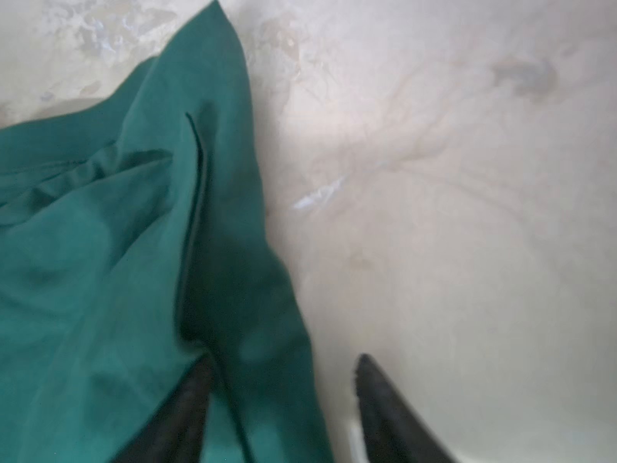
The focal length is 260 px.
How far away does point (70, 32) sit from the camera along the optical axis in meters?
0.140

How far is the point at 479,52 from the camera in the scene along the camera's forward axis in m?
0.116

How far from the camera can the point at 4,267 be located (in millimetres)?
93

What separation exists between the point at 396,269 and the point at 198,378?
0.266 feet

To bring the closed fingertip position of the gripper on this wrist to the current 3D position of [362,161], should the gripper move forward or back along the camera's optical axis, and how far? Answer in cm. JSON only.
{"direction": "forward", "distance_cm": 2.1}

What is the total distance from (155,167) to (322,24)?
0.100m

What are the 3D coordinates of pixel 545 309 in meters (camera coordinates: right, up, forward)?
(0.085, -0.026, 0.103)

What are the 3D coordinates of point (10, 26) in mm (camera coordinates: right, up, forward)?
(-189, 122, 145)

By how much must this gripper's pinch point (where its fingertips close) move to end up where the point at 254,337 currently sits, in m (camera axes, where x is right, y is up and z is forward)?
(-0.010, 0.012, 0.002)

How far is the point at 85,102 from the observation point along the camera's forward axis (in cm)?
13.3

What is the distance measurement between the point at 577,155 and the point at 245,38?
14.9 centimetres

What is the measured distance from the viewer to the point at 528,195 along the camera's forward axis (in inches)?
4.26

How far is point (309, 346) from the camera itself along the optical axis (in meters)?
0.106

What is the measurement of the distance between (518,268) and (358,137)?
0.077 metres

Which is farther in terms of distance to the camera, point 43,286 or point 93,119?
point 93,119

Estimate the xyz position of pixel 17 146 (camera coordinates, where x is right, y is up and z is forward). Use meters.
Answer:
(-0.139, 0.038, 0.110)

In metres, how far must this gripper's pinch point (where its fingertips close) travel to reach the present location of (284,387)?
0.005

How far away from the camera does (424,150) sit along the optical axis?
11.3 centimetres

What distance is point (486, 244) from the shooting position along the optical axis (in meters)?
0.107

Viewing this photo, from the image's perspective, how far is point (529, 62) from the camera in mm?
114

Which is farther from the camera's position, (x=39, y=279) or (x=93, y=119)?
(x=93, y=119)

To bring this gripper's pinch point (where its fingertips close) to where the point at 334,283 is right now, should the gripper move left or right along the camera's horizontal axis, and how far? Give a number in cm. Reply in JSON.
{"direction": "right", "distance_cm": 2.1}

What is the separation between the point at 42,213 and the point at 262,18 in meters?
0.129

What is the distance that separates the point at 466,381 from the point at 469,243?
0.048 metres
